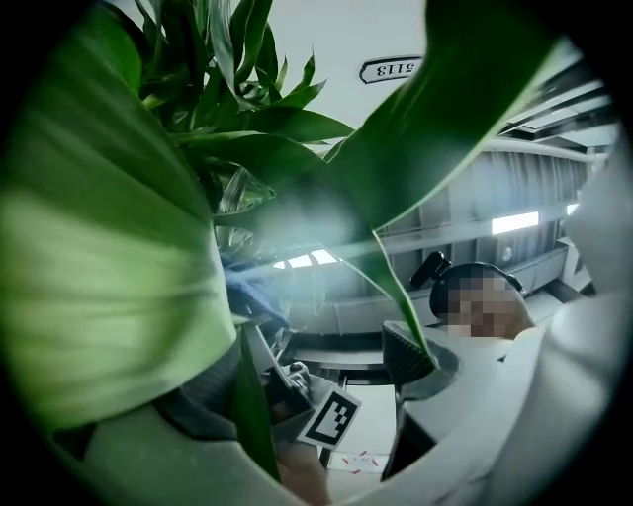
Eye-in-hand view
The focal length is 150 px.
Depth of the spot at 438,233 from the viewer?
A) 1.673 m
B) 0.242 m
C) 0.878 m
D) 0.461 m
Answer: A) 1.673 m
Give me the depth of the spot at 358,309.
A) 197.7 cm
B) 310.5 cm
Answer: A) 197.7 cm
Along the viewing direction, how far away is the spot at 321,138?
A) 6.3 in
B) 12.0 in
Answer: A) 6.3 in
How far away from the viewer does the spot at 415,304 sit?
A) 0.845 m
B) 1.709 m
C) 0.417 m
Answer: B) 1.709 m
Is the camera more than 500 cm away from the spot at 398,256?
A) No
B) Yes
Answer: A) No
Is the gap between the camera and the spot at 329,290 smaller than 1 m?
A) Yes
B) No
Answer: B) No
